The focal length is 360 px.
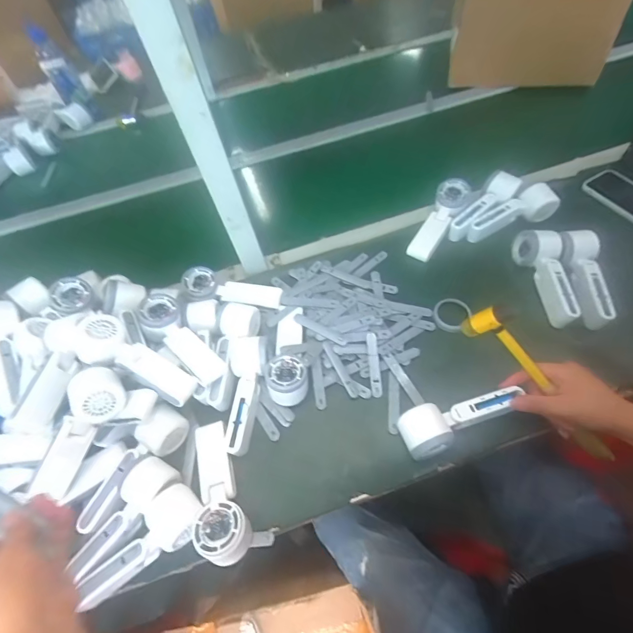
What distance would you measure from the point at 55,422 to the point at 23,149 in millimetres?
799

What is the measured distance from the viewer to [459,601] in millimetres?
504

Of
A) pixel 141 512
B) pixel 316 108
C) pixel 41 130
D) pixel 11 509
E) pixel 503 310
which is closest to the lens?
pixel 11 509

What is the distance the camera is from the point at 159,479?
0.459 m

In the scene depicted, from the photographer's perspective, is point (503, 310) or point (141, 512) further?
point (503, 310)

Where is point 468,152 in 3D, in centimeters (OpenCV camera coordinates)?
(45.8, -49.6, 109.7)

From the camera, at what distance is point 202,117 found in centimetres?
41.9

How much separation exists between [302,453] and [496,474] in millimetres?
403

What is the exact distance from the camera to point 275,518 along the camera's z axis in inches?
17.79

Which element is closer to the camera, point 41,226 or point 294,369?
point 294,369

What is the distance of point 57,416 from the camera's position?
476 mm

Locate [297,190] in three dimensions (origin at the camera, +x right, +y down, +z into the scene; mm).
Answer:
(-55, -369, 1063)

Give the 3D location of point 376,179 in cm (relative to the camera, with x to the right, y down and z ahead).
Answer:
(18.4, -42.1, 111.7)

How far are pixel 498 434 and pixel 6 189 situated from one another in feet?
3.893

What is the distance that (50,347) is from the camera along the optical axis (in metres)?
0.497

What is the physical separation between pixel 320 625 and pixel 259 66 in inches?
53.51

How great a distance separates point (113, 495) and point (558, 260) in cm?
71.7

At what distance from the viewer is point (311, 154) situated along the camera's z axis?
0.931m

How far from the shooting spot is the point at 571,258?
0.576 metres

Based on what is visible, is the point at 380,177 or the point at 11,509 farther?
the point at 380,177

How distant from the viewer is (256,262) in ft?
2.039

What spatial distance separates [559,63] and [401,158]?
45.2 cm

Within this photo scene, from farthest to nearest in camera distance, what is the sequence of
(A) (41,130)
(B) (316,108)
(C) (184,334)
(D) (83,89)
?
(B) (316,108) > (D) (83,89) > (A) (41,130) > (C) (184,334)
